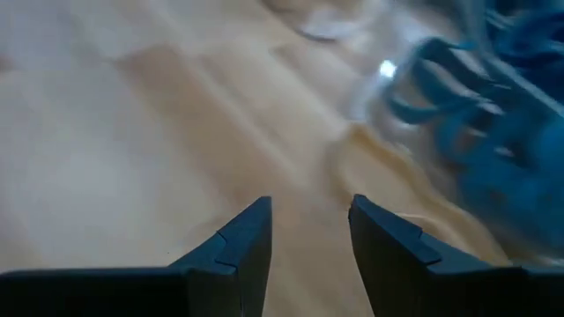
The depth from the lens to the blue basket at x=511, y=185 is 158 mm.
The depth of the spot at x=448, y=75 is 197 mm.
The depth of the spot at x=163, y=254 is 129 mm.
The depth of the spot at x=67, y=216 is 129 mm.
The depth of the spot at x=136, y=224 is 133 mm.
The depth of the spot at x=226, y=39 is 205 mm.
